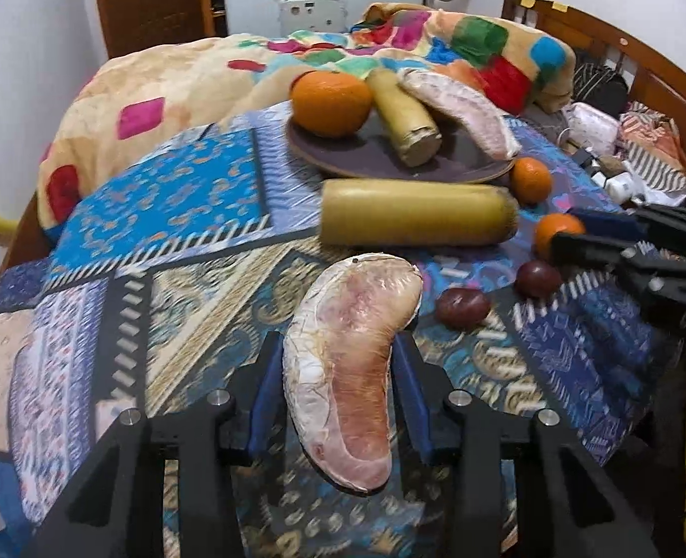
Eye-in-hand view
**Say the depth of pixel (116, 200).**
Around 206 mm.

**Say the depth of pixel (457, 236).**
Around 154 mm.

**Say the depth of pixel (161, 41).**
Around 1519 mm.

**Say the depth of pixel (372, 489).**
Around 88 mm.

**Say the depth of pixel (404, 362).**
Around 94 mm.

**Say the depth of pixel (182, 217).**
Around 190 mm.

**I want to know how far pixel (193, 94) is from the camera.**
Around 400 mm.

**How much is the distance from pixel (404, 362) to pixel (457, 236)?**
Around 87 mm.

